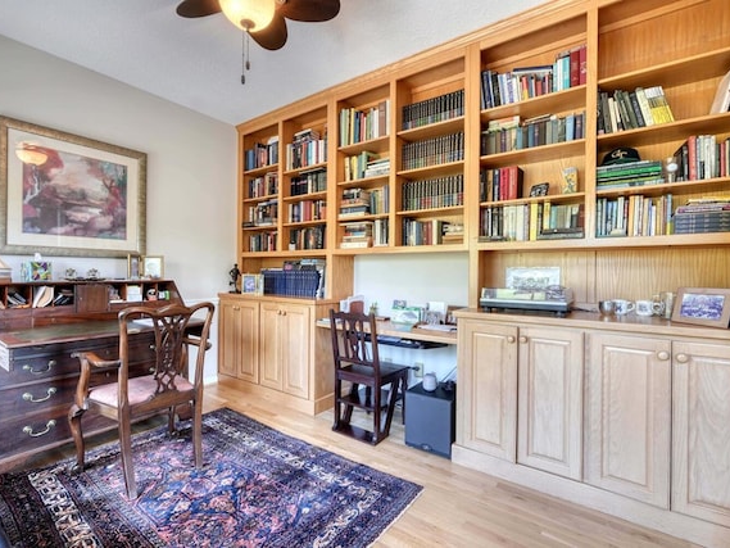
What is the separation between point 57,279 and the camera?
9.01 ft

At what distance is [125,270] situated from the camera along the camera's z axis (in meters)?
3.12

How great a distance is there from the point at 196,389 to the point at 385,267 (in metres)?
1.75

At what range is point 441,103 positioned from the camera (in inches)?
102

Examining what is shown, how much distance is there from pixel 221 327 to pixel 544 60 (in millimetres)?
3649

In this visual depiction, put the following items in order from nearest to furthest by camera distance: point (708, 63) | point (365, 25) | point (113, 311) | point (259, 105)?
point (708, 63) → point (365, 25) → point (113, 311) → point (259, 105)

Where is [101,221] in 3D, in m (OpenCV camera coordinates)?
(-2.15, -0.43, 2.96)

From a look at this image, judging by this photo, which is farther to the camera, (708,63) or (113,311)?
(113,311)

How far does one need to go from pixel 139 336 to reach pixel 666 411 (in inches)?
124

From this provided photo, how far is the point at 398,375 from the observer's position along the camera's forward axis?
8.52ft

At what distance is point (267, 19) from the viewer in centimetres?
164

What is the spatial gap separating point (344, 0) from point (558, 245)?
6.26 feet

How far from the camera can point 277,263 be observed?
3990mm

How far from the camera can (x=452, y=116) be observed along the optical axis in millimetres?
2519

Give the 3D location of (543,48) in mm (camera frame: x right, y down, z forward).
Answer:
(1187, -1501, 2320)

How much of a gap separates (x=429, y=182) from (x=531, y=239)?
34.4 inches

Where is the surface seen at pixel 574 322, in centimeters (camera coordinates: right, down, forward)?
(108, 25, 180)

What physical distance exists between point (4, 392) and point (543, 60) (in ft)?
12.8

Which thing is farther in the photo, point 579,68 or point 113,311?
point 113,311

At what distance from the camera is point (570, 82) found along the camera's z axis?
6.86 feet

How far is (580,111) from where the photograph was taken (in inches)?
87.1

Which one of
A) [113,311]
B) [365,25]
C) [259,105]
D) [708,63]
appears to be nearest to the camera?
[708,63]

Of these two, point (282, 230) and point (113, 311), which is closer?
point (113, 311)
